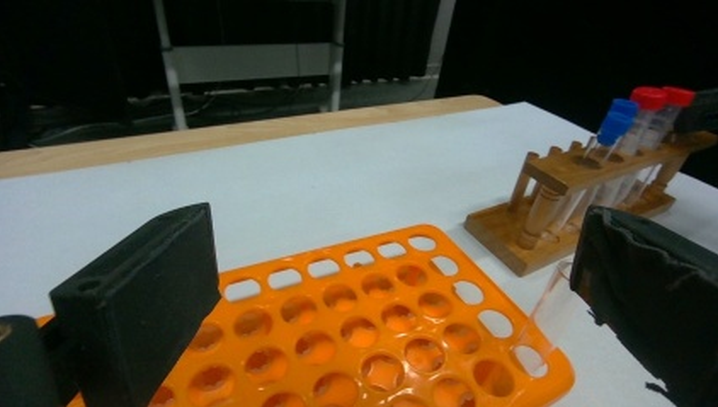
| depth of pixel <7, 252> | 10.0 in |
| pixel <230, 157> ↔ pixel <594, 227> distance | 14.3 in |
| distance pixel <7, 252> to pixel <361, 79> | 94.3 in |
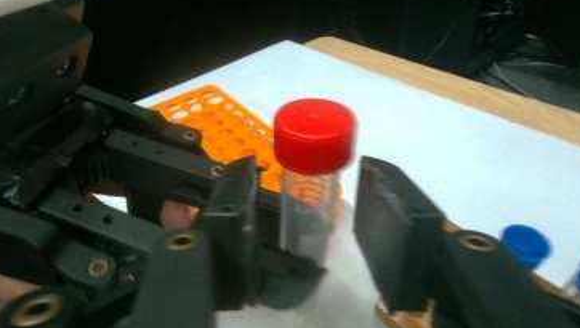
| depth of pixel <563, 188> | 12.4 in |
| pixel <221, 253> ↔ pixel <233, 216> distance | 0.4 in |
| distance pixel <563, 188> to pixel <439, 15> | 51.7 in |
